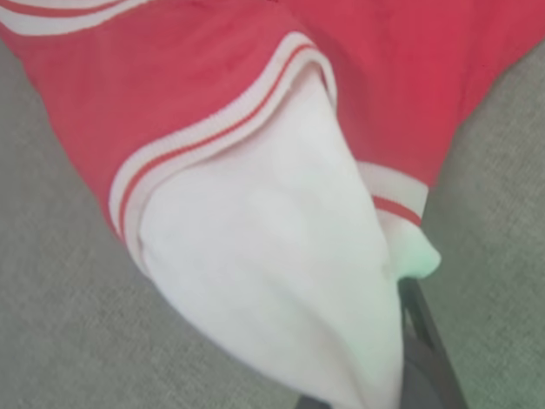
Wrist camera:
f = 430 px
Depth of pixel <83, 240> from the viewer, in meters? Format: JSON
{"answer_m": 0.188}
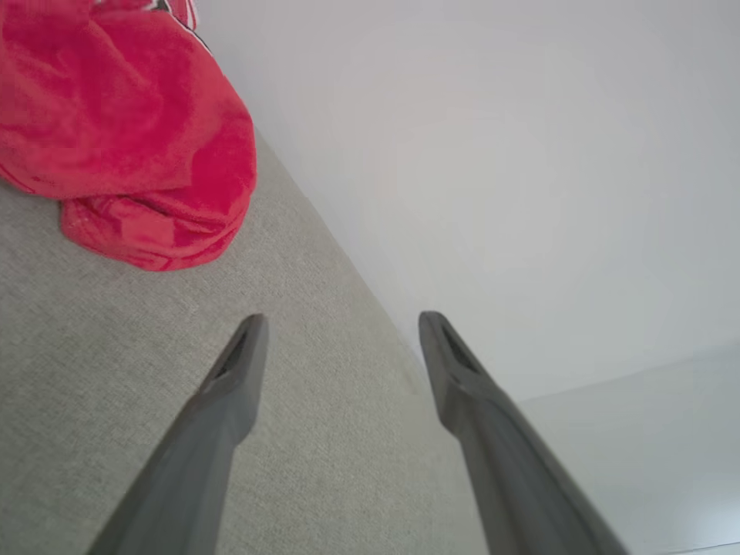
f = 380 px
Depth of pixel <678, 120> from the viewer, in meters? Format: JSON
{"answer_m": 0.498}
